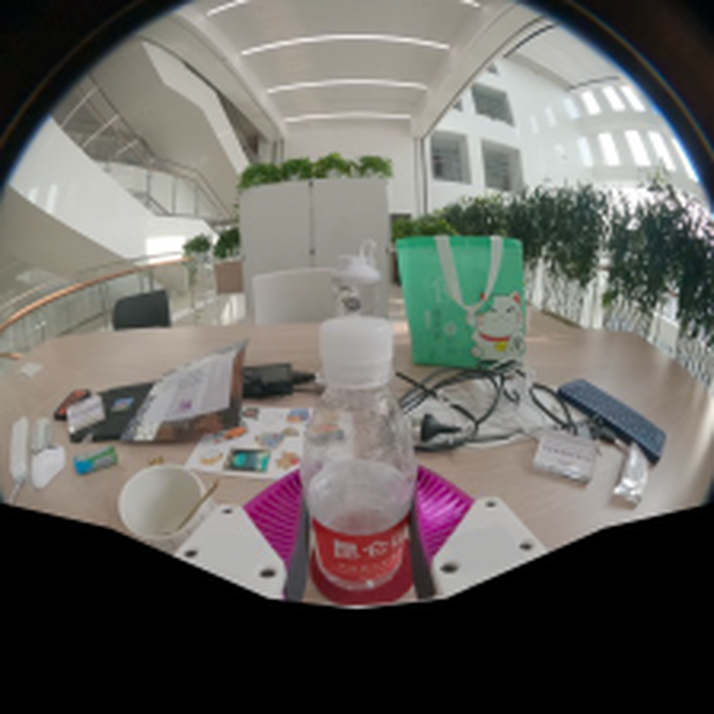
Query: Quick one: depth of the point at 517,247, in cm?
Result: 43 centimeters
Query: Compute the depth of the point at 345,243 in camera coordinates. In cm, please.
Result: 262 centimeters
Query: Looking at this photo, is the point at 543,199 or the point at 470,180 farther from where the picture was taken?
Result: the point at 470,180
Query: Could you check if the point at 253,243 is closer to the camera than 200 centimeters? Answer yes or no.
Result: no
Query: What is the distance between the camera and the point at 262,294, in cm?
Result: 91 centimeters
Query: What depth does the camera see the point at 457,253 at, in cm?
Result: 46 centimeters
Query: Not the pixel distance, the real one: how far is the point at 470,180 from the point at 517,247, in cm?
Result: 667 centimeters
